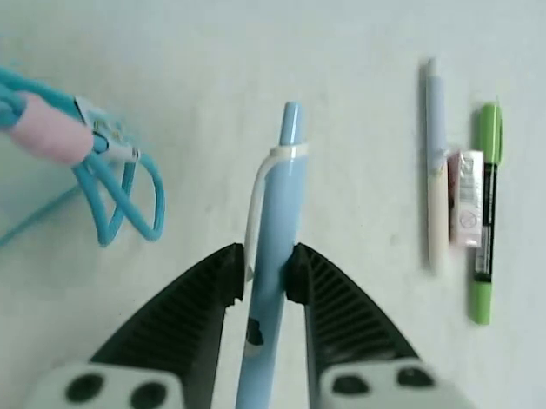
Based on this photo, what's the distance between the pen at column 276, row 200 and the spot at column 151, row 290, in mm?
162 mm
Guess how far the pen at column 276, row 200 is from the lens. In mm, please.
132 mm
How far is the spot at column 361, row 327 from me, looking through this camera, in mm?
97 mm
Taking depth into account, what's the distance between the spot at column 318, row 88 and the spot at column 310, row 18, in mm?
54 mm
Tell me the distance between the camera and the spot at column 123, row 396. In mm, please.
72 mm
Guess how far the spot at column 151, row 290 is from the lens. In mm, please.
260 mm
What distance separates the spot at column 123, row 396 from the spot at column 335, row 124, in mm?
238 mm
